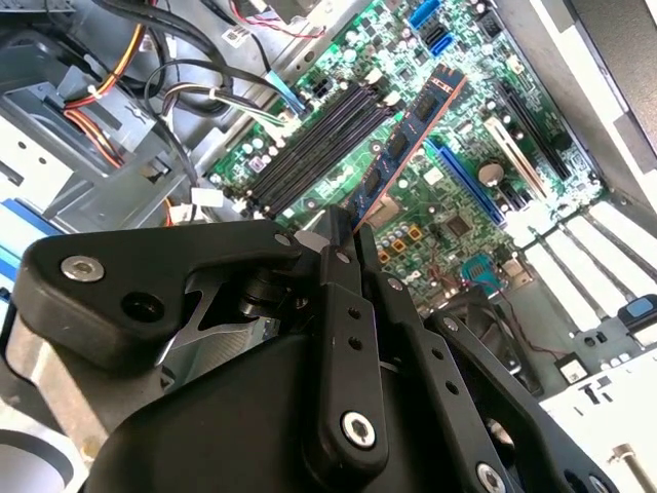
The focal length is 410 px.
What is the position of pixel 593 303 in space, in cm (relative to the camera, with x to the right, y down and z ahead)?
(19.1, 4.1, 28.9)

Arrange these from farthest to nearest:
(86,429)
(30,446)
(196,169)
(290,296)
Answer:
(30,446) → (196,169) → (290,296) → (86,429)

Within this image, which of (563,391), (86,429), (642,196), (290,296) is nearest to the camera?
(86,429)

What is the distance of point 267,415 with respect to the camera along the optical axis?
66 millimetres

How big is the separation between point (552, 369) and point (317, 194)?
0.220 metres

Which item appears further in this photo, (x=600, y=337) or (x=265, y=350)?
(x=600, y=337)

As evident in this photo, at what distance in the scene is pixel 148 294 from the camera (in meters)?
0.072

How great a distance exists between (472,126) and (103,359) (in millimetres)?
314

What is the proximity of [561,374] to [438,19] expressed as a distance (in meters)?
0.252

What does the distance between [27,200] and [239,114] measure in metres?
0.174

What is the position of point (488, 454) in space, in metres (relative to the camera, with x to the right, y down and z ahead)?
(0.028, 0.036, 0.069)

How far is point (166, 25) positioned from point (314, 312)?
23.4 centimetres

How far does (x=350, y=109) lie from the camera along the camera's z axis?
311 millimetres

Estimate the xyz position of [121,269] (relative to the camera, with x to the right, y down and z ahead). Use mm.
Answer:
(-38, 4, 74)

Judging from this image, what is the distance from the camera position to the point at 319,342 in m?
0.081

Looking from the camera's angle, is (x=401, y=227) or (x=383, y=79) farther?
(x=401, y=227)

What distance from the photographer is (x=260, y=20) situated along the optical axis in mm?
289

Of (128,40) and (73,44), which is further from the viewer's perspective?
(128,40)

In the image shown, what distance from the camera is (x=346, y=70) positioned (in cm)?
30.1

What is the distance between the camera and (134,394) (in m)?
0.066

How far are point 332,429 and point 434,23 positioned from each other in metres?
0.298

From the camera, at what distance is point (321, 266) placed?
117 millimetres

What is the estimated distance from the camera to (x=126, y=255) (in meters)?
0.078
